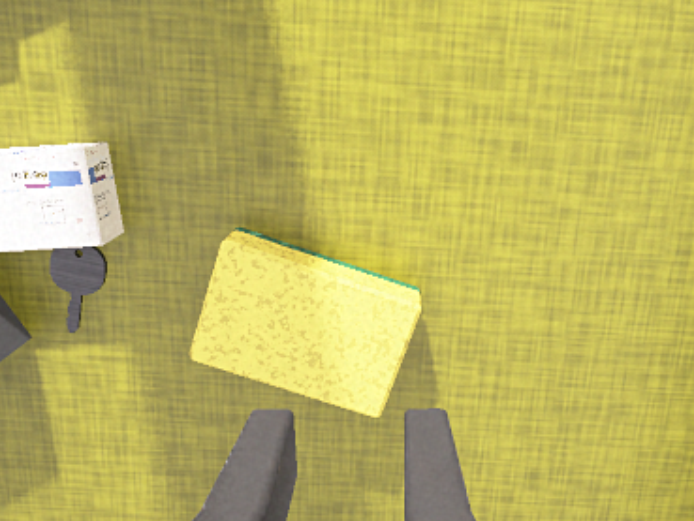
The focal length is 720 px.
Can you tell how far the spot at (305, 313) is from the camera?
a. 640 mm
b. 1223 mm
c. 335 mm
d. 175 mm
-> c.
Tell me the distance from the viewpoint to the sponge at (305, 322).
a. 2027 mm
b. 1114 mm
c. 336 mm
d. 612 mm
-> c.
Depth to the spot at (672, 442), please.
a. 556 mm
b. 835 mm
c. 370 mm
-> c.
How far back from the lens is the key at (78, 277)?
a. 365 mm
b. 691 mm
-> a.
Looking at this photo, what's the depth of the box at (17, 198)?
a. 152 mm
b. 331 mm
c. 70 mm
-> b.
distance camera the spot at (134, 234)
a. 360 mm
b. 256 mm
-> a.
